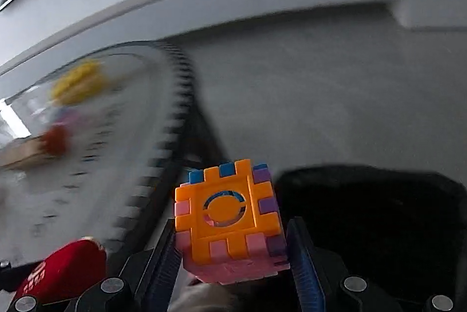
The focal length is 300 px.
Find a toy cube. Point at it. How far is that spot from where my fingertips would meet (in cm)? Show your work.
Where the fingertips would meet: pixel (238, 236), depth ≈ 12.9 cm
Toy cube: pixel (229, 219), depth ≈ 9.9 cm
Forward = object depth - fingertip depth = 9.9 - 12.9 = -3.0 cm
Right of the fingertips ≈ -0.3 cm
Down from the fingertips ≈ -1.4 cm
Distance = sqrt(forward^2 + right^2 + down^2) = sqrt((-3.0)^2 + (-0.3)^2 + (-1.4)^2) = 3.3 cm
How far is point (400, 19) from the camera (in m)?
1.186
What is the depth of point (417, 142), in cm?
71.7
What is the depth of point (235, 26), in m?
1.626
